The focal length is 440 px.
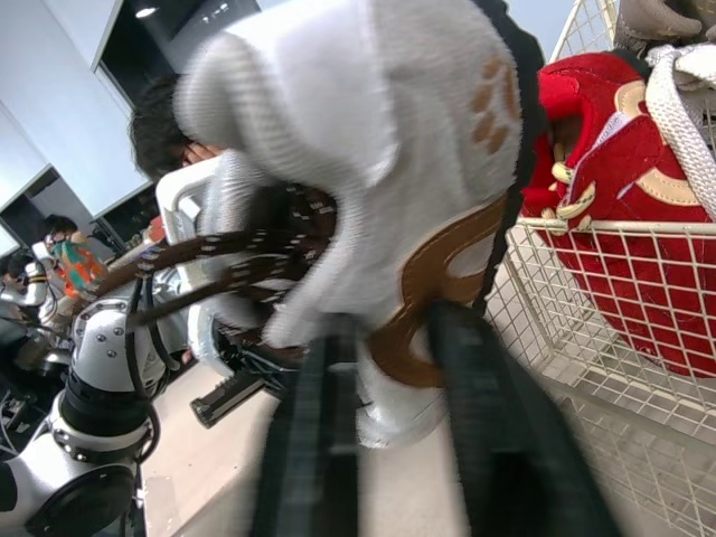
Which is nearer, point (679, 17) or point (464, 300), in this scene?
point (464, 300)

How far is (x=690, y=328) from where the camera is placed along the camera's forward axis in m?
0.190

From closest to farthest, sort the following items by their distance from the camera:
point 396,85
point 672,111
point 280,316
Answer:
point 396,85
point 280,316
point 672,111

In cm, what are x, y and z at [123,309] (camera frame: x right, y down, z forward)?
(-14.5, 2.3, 26.8)

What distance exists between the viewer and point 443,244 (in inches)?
3.63

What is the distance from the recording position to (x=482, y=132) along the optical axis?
8.1 cm

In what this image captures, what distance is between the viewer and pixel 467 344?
0.075 m

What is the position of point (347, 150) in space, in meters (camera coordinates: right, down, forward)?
(-0.002, -0.020, 0.070)

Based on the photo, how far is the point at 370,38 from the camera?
67 millimetres

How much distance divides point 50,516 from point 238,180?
322 mm

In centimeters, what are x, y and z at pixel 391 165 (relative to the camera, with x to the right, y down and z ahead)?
(0.5, -1.8, 7.3)

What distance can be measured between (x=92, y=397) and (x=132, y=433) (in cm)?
4.2

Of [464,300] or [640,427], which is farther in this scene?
[640,427]

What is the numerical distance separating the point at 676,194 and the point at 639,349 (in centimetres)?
9.1

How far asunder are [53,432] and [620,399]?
1.240ft

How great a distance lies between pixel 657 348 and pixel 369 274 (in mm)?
195

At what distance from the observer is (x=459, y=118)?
7.7 cm

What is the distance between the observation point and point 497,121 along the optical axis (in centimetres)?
8.2

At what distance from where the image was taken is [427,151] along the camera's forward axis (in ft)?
0.250

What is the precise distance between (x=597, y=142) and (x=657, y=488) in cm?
18.9

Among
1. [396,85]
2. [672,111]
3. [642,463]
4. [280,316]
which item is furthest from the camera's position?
[642,463]

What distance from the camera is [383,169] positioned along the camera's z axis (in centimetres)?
7.2

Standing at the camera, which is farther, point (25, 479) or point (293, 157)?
point (25, 479)
